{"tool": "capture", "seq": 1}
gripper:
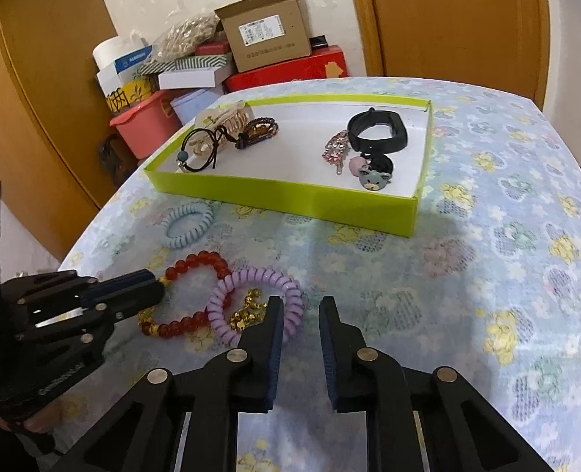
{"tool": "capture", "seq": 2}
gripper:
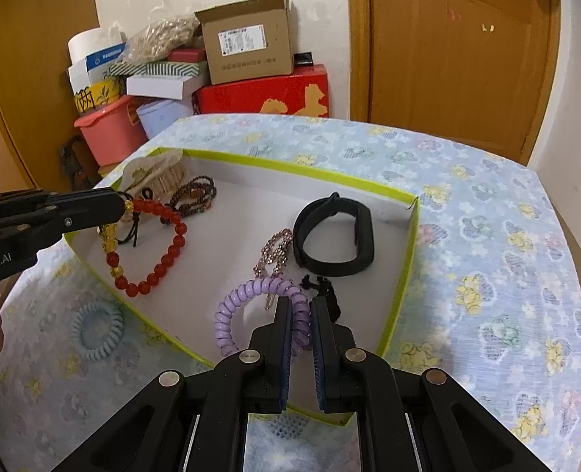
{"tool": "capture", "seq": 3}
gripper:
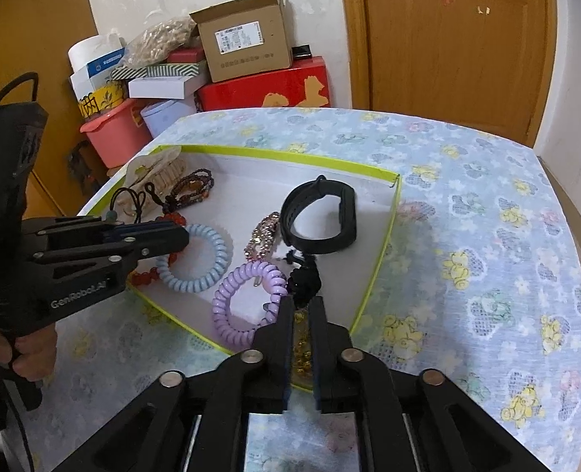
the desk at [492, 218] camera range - 0.169 meters
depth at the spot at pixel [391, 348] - 0.126 meters
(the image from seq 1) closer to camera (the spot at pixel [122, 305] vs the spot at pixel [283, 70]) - The spot at pixel [122, 305]
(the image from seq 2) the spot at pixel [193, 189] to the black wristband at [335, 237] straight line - 0.138 meters
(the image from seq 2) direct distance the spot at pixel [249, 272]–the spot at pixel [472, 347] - 0.155 meters
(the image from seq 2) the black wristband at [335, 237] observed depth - 0.188 meters
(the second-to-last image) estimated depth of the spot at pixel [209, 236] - 0.201 meters
